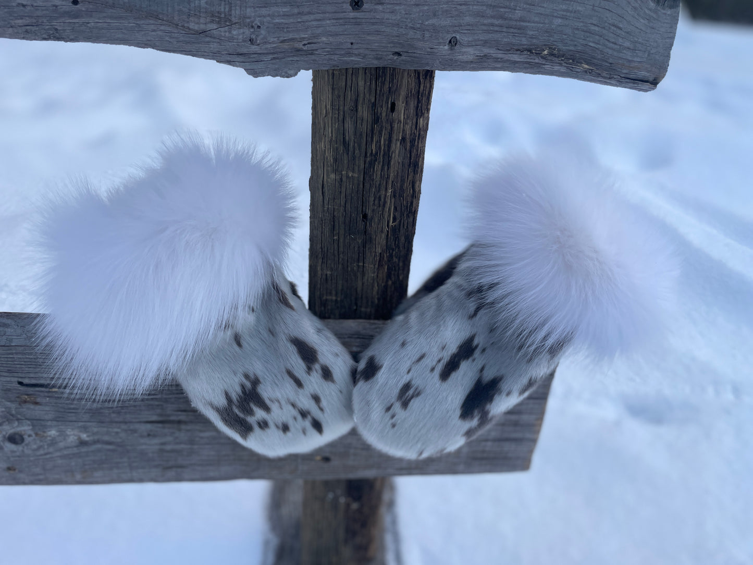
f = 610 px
[INFO] estimated depth of the spotted seal fur mitten located at x=514, y=306: 466 millimetres.
[INFO] pixel x=275, y=378 distance from the pair of fur mittens located at x=284, y=360: 15 millimetres.
[INFO] lens-to-white fur tuft located at x=160, y=261 distance: 419 millimetres.
